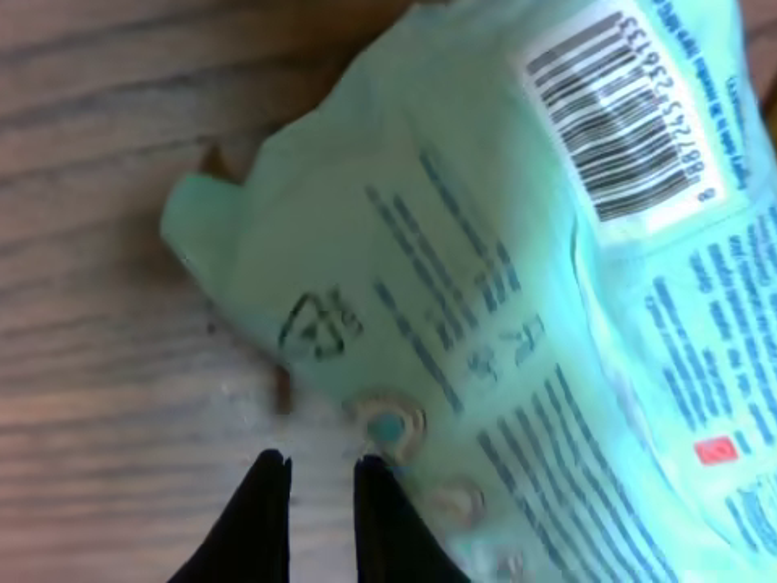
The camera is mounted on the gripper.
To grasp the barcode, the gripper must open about 0.7 in.
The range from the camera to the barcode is 3.0 in.
